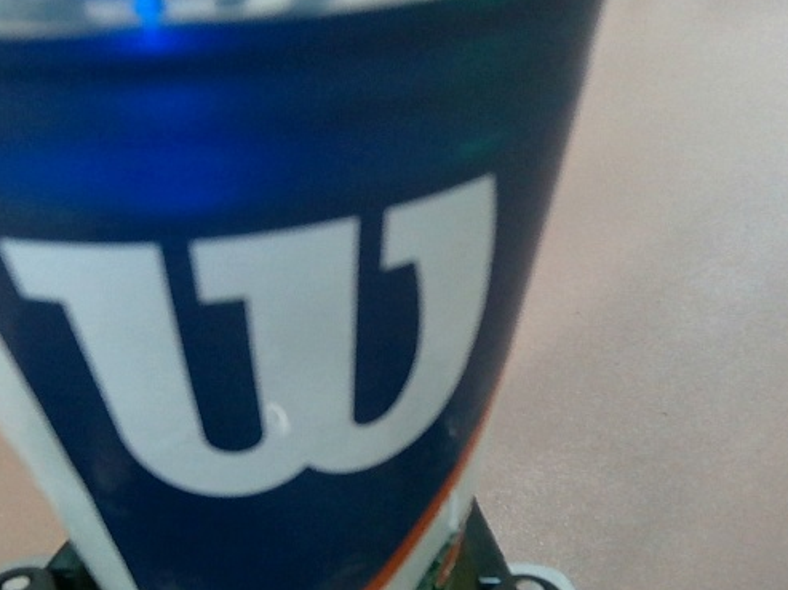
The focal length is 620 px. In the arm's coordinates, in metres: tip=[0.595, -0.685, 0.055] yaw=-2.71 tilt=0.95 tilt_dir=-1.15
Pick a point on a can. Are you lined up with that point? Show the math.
Can: pixel (203, 179)
Spot straight below the gripper: (292, 540)
Offset right in the image ≈ -0.003 m
Offset up in the image ≈ -0.024 m (measured in the arm's xy plane; from this camera angle, the point appears above the landing spot)
Image right, in the arm's axes = (cos(yaw), sin(yaw)) = (cos(-2.71), sin(-2.71)) = (-0.908, -0.418)
Image up, in the arm's axes = (-sin(yaw), cos(yaw)) = (0.418, -0.908)
Move = offset right × image right + offset up × image up = -0.003 × (-0.908, -0.418) + (-0.024) × (0.418, -0.908) = (-0.007, 0.023) m
Target = tip + move = (0.595, -0.685) + (-0.007, 0.023) = (0.588, -0.662) m
Length of the move = √((-0.007)² + 0.023²) = 0.024 m
Lined up (within 0.02 m)? 0.024 ≥ 0.02, so no
